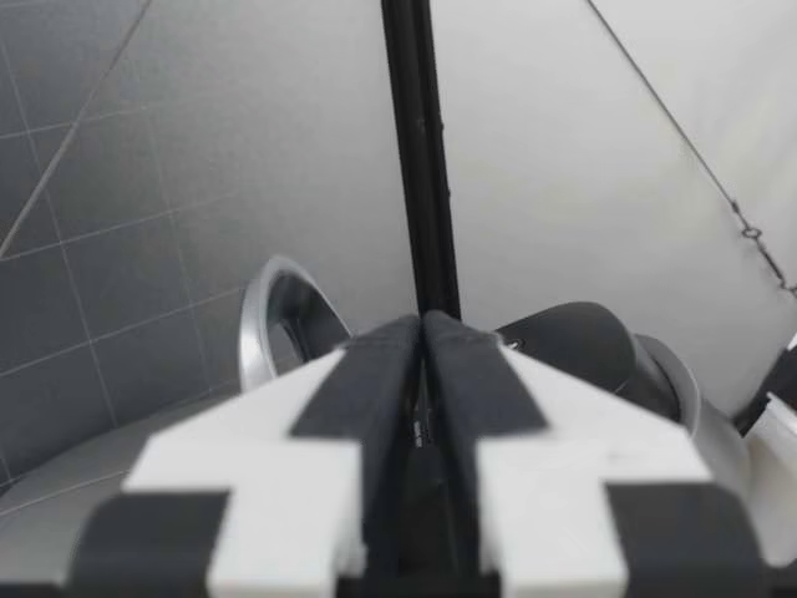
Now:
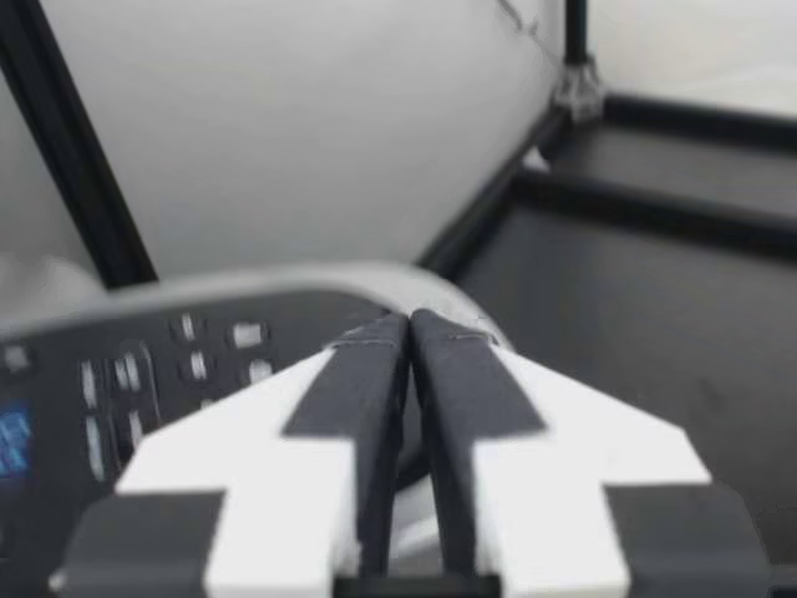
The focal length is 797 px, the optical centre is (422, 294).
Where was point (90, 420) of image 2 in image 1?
hidden
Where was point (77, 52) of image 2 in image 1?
[459, 251]
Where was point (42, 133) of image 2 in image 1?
[426, 302]
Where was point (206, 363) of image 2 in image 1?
hidden
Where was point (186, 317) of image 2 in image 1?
hidden
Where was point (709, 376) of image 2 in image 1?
out of view
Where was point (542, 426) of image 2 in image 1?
on the gripper
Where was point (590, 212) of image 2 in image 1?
out of view
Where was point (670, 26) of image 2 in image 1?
out of view
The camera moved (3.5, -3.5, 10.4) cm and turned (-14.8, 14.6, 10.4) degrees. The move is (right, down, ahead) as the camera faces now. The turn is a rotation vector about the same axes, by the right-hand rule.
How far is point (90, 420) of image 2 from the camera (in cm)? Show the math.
Same point in image 1: hidden, so can't triangulate
Depth by eye ≈ 17.0 cm
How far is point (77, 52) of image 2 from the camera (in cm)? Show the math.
Same point in image 1: (459, 251)
Lens distortion: small
Corrected for the turn = (459, 251) rotated by (14.8, -14.6, -10.4) degrees = (221, 46)
Disparity in x = 221 − 77 = 144 px
Pixels from centre = 221 − 422 = -201 px
Depth = (focal length × move right − pixels from centre × move ahead) ÷ disparity = (797 × 3.5 − (-201) × 10.4) ÷ 144 = (2789.5 − (-2090.4)) ÷ 144 = 4879.9 ÷ 144 = 33.9 cm
